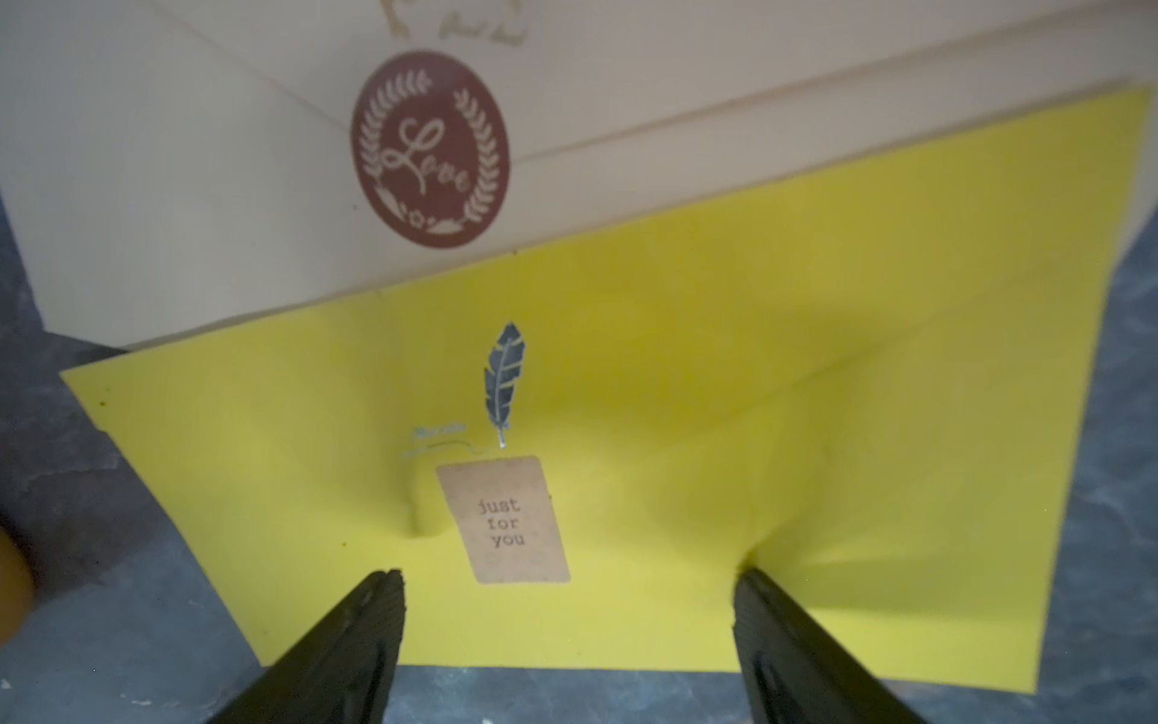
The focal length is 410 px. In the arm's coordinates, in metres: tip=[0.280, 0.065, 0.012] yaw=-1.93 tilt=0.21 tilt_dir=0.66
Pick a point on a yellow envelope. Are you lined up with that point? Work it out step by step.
Yellow envelope: pixel (802, 388)
Going straight down, the gripper lands at: (575, 564)
Error right in the picture ≈ 0.042 m
Error up in the picture ≈ 0.050 m
Picture right, in the arm's axes = (cos(yaw), sin(yaw)) = (cos(-1.93), sin(-1.93)) = (-0.352, -0.936)
Picture up, in the arm's axes = (-sin(yaw), cos(yaw)) = (0.936, -0.352)
Move = error right × picture right + error up × picture up = 0.042 × (-0.352, -0.936) + 0.050 × (0.936, -0.352) = (0.032, -0.057) m
New position = tip + move = (0.280, 0.065) + (0.032, -0.057) = (0.312, 0.008) m
Distance to move = √(0.032² + (-0.057)²) = 0.065 m
Lined up (within 0.02 m)? 0.065 ≥ 0.02, so no
